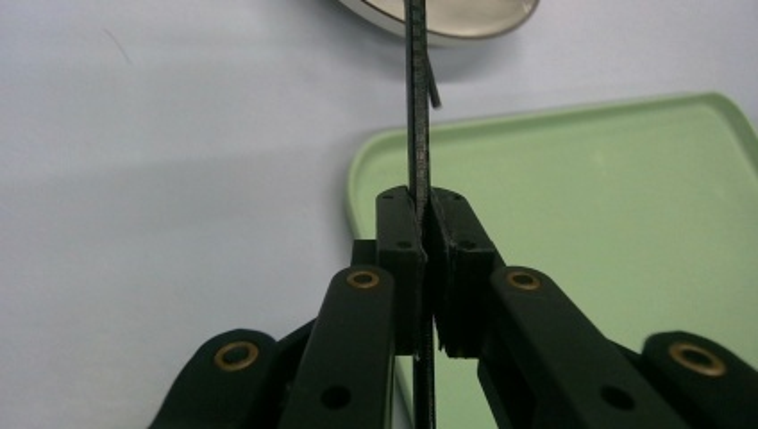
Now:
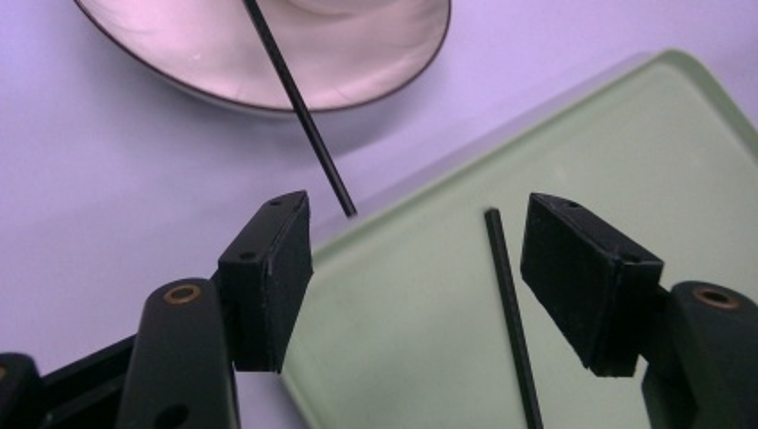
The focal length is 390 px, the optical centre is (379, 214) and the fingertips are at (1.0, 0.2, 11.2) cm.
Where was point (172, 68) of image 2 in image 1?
out of view
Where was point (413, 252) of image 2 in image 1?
[464, 173]
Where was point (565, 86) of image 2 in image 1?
[617, 95]
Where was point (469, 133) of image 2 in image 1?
[529, 104]
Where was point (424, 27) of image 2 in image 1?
[514, 5]
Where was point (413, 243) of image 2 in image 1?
[466, 166]
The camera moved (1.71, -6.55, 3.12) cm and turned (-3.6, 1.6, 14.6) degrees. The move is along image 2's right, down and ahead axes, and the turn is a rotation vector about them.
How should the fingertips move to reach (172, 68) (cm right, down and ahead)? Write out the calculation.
Same point in image 1: out of view, so can't triangulate
Depth by eye ≈ 16.7 cm
Right of the camera = (x - centre x) · depth / focal length = (172 - 379) · 16.7 / 390 = -8.9 cm
Down from the camera = (y - centre y) · depth / focal length = (68 - 214) · 16.7 / 390 = -6.3 cm
From the fingertips = (right, down, depth) - fingertips = (-8.9, -6.3, 16.7) - (1.0, 0.2, 11.2) = (-9.9, -6.5, 5.5) cm
Would closing now pinch that exact spot? no
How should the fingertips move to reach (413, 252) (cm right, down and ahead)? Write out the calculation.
Same point in image 1: (464, 173)
Lens distortion: small
Without the rotation = (464, 173) rotated by (3.6, -1.6, -14.6) degrees = (437, 130)
Disparity in y = 130 - 252 = -122 px
Pixels from centre = 130 - 214 = -84 px
Depth = (focal length · move down - pixels from centre · move ahead) / disparity = (390 · (-6.55) - (-84) · 3.12) / (-122) = (-2554.5 - (-262.08)) / (-122) = -2292.42 / (-122) = 18.8 cm
Right of the camera = (x - centre x) · depth / focal length = (413 - 379) · 18.8 / 390 = 1.6 cm
Down from the camera = (y - centre y) · depth / focal length = (252 - 214) · 18.8 / 390 = 1.8 cm
From the fingertips = (right, down, depth) - fingertips = (1.6, 1.8, 18.8) - (1.0, 0.2, 11.2) = (0.6, 1.6, 7.6) cm
Would closing now pinch that exact spot? no
